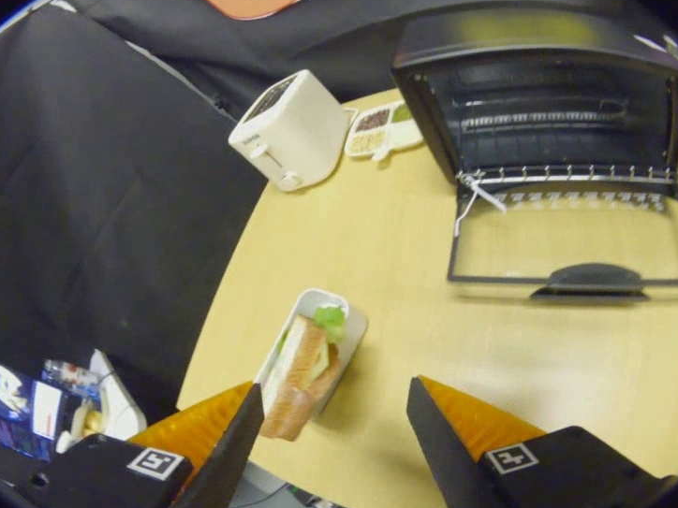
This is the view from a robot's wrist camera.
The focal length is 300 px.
Query: What distance is the table at column 570, row 366 from the camera at?
Result: 17.4 centimeters
Query: What distance is the surface at column 302, row 108 from the camera at?
Result: 39.9 centimeters
Query: What distance is the surface at column 434, row 144 from the camera at?
Result: 27.7 centimeters
Query: What distance is the surface at column 368, row 152 from the camera at?
Result: 44.3 centimeters
